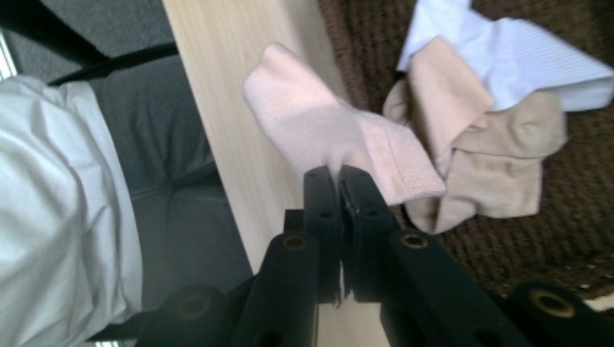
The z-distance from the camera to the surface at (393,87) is 32 cm.
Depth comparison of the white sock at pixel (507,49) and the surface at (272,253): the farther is the white sock at pixel (507,49).
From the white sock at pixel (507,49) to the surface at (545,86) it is 5 cm.
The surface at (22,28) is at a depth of 44 cm.
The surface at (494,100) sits 28 cm from the camera.
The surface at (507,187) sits 28 cm from the camera.
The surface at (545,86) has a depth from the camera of 27 cm.
